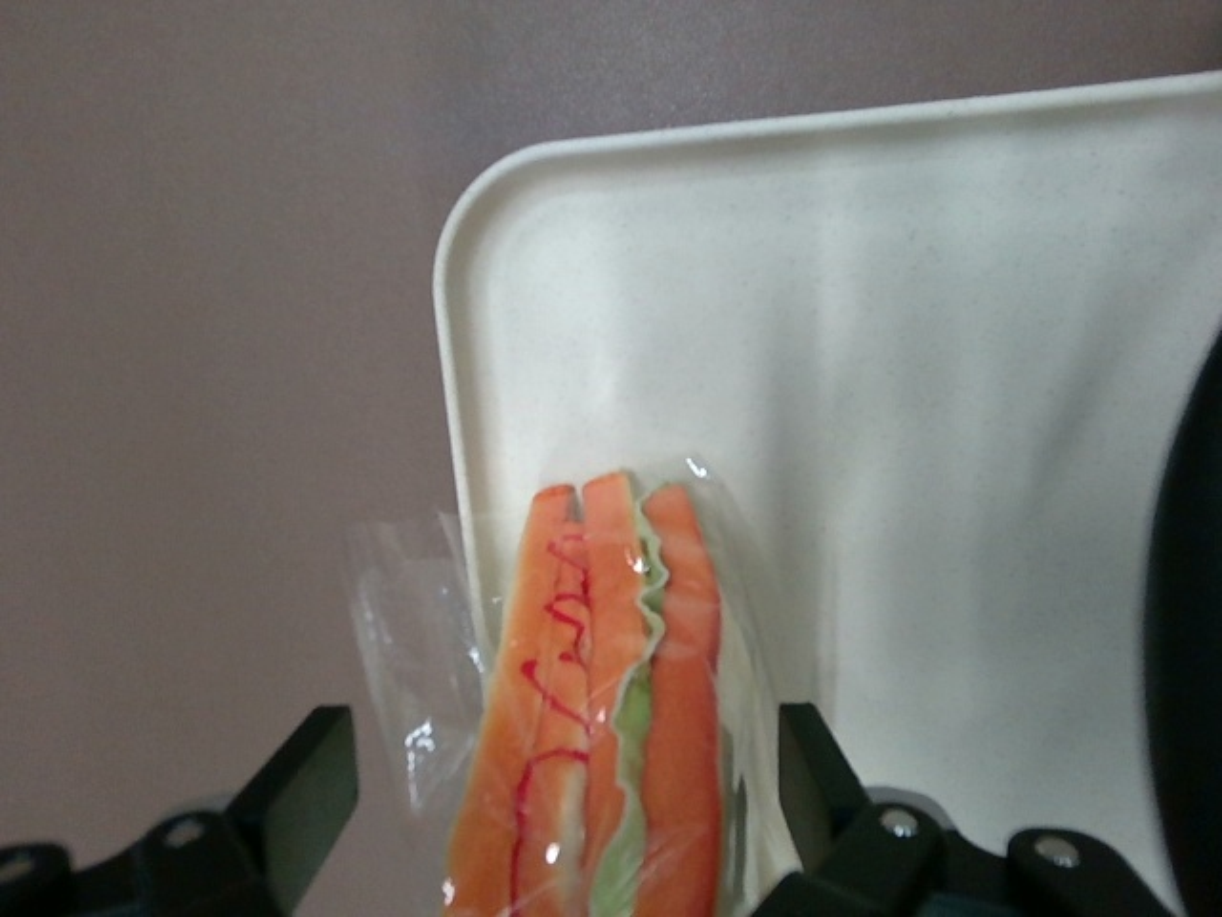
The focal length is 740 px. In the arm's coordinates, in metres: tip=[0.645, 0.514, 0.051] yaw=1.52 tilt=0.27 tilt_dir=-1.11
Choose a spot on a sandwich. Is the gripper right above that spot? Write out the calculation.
Sandwich: pixel (602, 707)
Where the gripper would land: (573, 712)
Gap right in the picture ≈ 0.010 m
Gap up in the picture ≈ 0.012 m
Picture right, in the arm's axes = (cos(yaw), sin(yaw)) = (cos(1.52), sin(1.52)) = (0.051, 0.999)
Picture up, in the arm's axes = (-sin(yaw), cos(yaw)) = (-0.999, 0.051)
Move = gap right × picture right + gap up × picture up = 0.010 × (0.051, 0.999) + 0.012 × (-0.999, 0.051) = (-0.011, 0.011) m
New position = tip + move = (0.645, 0.514) + (-0.011, 0.011) = (0.634, 0.525) m
Length of the move = √((-0.011)² + 0.011²) = 0.016 m
Lined up (within 0.02 m)? 0.016 < 0.02, so yes
